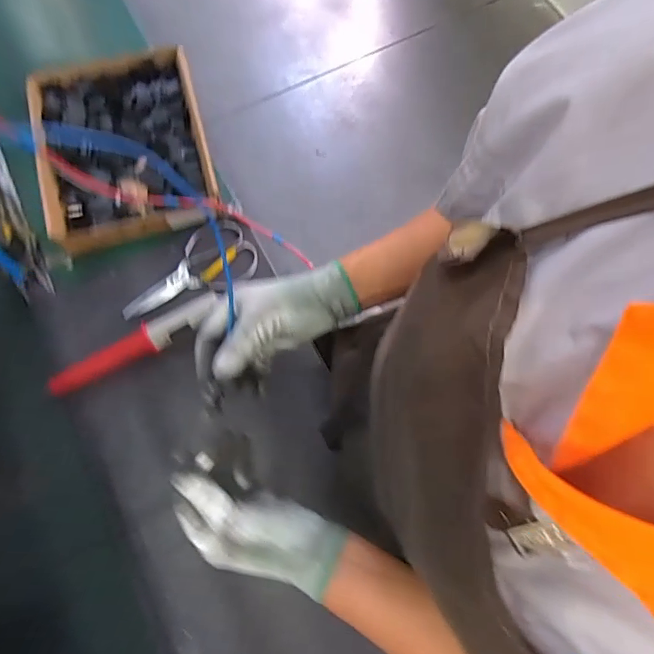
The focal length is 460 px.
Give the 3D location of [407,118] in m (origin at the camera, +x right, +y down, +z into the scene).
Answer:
(0.324, -0.840, 1.859)

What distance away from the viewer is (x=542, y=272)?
19.7 centimetres

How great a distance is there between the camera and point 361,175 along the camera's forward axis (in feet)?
6.082

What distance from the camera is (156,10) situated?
1.781m

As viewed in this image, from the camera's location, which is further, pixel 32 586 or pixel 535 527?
pixel 32 586

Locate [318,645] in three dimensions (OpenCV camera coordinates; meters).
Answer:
(-0.010, 0.408, 0.591)

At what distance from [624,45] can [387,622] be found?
0.396 metres

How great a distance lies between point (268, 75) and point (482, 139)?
2.144m

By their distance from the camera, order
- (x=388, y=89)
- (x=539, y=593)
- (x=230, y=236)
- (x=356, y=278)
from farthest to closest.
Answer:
(x=388, y=89), (x=230, y=236), (x=356, y=278), (x=539, y=593)

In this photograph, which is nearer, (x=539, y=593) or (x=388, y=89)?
(x=539, y=593)

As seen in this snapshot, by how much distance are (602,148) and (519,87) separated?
0.184ft

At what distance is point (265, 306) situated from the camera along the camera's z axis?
406 mm

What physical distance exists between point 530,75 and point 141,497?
61.1 centimetres

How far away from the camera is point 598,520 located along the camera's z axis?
0.153m

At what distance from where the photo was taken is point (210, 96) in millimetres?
2011

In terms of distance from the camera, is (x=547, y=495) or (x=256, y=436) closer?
(x=547, y=495)

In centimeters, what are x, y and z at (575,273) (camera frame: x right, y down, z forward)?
(10.1, -2.1, 18.7)

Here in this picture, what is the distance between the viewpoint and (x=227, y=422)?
0.579 meters

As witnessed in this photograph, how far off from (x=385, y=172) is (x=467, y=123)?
411 mm

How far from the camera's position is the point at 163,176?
0.747 metres

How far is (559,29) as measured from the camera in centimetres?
20.5

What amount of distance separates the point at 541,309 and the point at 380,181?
179.6 centimetres

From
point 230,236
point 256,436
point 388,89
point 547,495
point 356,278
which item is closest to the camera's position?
point 547,495
